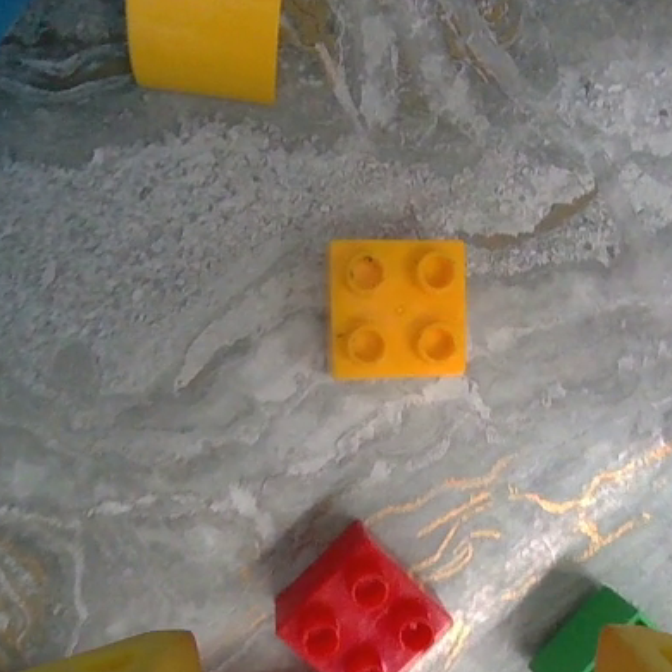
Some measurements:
Prompt: With a gradient filter shading the lower part of the frame, which of the orange-yellow studded plastic brick at pixel <395, 290> or the small green studded plastic brick at pixel <562, 665> receives heavier shading?
Response: The small green studded plastic brick.

Prompt: If this picture were projected onto a screen, which side would the small green studded plastic brick at pixel <562, 665> be on for the audience in front: left or right?
Response: Right.

Prompt: A scanner reads this picture one horizontal line at a time, beginning with the bottom line. Which of the small green studded plastic brick at pixel <562, 665> or the orange-yellow studded plastic brick at pixel <395, 290> does it reach first?
Response: The small green studded plastic brick.

Prompt: Sorting detections by x descending, would the small green studded plastic brick at pixel <562, 665> come before or after an object sitting exactly at the image centre?
Response: Before.

